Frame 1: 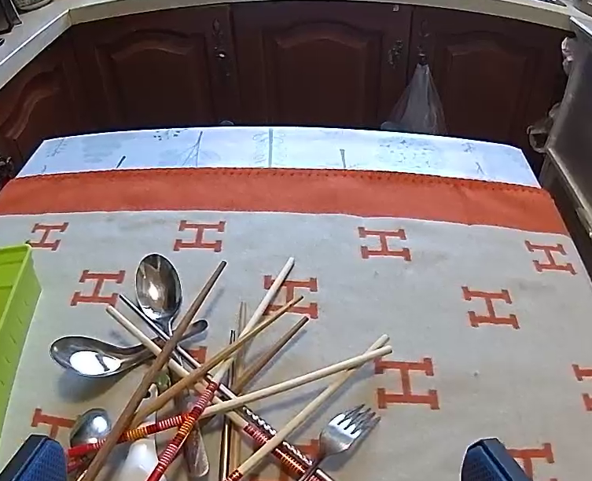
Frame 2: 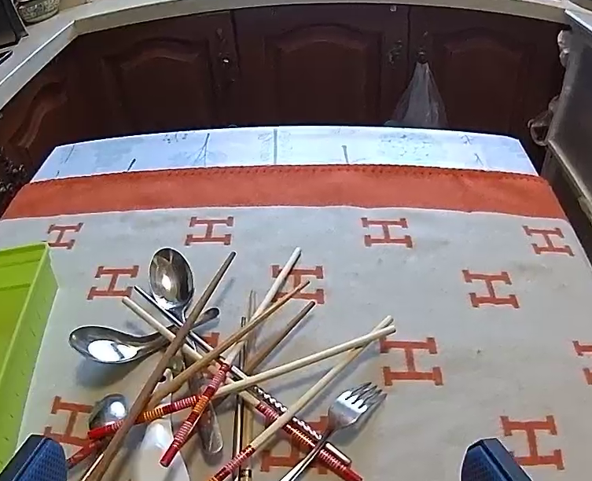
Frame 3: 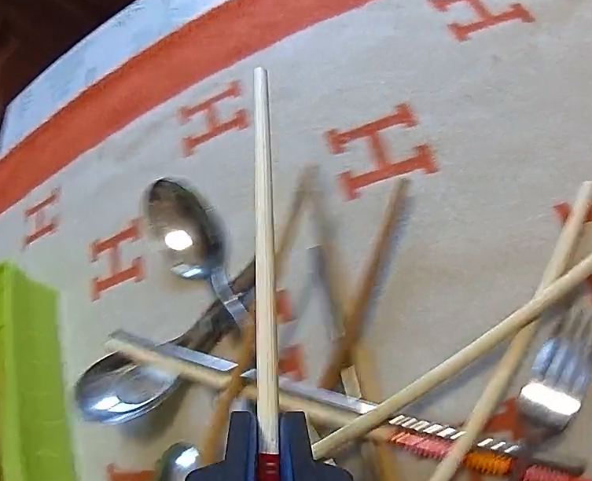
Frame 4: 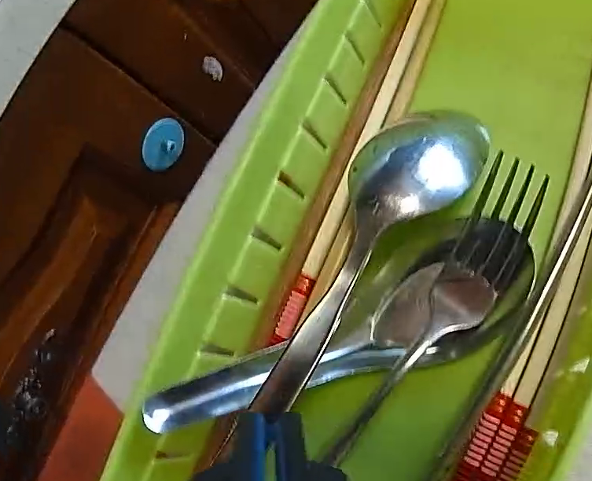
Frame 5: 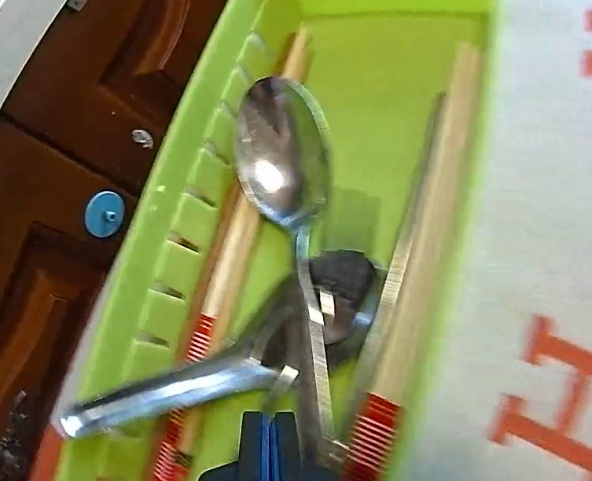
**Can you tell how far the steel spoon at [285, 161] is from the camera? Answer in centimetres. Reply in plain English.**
The camera is separated from the steel spoon at [285, 161] by 18.6 cm.

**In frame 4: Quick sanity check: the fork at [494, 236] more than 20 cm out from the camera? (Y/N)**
N

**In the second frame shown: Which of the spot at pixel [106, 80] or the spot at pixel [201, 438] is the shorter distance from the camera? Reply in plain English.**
From the camera's viewpoint, the closer of the spot at pixel [106, 80] and the spot at pixel [201, 438] is the spot at pixel [201, 438].

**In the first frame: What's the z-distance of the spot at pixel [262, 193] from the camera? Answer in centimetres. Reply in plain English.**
In camera coordinates, the spot at pixel [262, 193] has a depth of 50.8 cm.

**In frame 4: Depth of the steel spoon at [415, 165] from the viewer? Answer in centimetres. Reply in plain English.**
Looking through the camera, the steel spoon at [415, 165] is about 14.6 cm away.

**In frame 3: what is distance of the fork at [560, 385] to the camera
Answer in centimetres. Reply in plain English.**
From where the picture was taken, the fork at [560, 385] is about 15.4 cm away.

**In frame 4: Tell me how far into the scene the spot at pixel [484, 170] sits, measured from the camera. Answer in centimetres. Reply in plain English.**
The spot at pixel [484, 170] lies at roughly 16.0 cm from the camera.

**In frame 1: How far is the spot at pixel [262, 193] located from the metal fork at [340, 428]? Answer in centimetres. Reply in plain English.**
The straight-line distance between the spot at pixel [262, 193] and the metal fork at [340, 428] is 27.8 cm.

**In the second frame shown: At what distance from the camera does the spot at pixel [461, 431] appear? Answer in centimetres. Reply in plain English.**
The estimated depth of the spot at pixel [461, 431] from the camera is 31.1 cm.

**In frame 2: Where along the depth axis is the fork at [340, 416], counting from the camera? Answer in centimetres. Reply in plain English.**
From the lens, the fork at [340, 416] is about 30.6 cm away.

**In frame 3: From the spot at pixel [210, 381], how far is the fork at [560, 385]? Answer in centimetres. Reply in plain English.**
Measured point to point, the spot at pixel [210, 381] and the fork at [560, 385] are 14.9 cm apart.

